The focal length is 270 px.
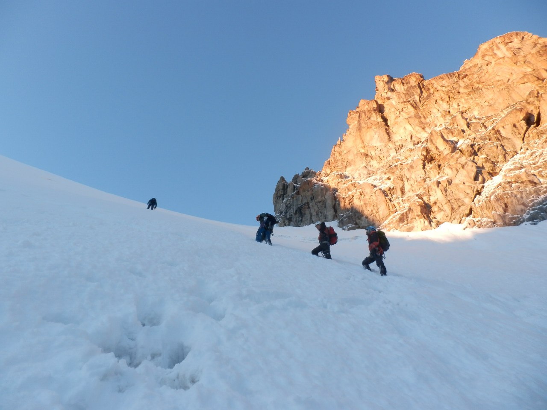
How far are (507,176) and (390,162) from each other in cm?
2400

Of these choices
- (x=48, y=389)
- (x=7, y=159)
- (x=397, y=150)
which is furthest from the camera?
(x=397, y=150)

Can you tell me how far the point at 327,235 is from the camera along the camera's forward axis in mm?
13250

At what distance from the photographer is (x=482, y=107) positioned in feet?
164

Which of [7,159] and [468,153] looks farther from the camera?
[468,153]

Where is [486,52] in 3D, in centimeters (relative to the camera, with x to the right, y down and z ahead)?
(4486, -3211, 5625)

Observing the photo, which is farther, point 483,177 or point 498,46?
point 498,46

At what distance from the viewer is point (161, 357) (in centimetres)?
369

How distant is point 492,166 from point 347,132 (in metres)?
38.0

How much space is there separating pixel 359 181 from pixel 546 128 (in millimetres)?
29481

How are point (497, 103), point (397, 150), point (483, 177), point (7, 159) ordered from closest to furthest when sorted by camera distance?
point (7, 159) → point (483, 177) → point (497, 103) → point (397, 150)

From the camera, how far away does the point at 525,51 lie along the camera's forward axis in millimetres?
49969

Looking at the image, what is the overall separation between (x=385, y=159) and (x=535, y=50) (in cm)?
3094

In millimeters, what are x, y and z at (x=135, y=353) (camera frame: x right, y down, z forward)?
(-1889, 2036, 3658)

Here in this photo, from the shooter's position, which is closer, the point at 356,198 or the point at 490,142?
the point at 490,142

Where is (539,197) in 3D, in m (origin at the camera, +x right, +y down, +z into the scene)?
(29.97, -0.84, 30.20)

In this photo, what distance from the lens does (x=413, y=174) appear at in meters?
48.0

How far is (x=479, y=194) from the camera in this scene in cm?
3759

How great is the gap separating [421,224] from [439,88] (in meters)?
38.5

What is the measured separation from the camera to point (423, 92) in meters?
64.8

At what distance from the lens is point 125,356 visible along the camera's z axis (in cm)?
356

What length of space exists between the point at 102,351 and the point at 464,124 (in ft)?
201

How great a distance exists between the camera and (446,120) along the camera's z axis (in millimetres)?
54844
